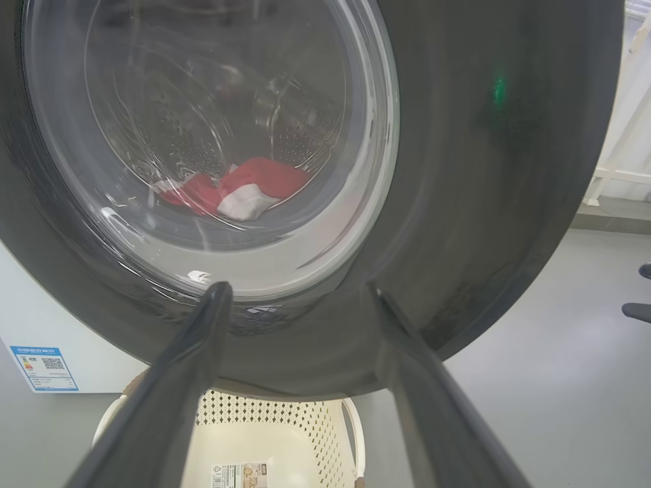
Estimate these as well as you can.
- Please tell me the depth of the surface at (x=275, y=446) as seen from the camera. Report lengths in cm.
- From the lens, the surface at (x=275, y=446) is about 51.3 centimetres away.
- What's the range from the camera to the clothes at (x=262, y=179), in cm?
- The range from the camera to the clothes at (x=262, y=179) is 45.0 centimetres.
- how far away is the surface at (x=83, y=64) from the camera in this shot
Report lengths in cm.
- The surface at (x=83, y=64) sits 30.4 centimetres from the camera.
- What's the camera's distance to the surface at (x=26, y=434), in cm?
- From the lens, the surface at (x=26, y=434) is about 45.1 centimetres away.
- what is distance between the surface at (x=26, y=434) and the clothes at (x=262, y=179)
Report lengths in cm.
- The segment joining the surface at (x=26, y=434) and the clothes at (x=262, y=179) has a length of 55.0 centimetres.
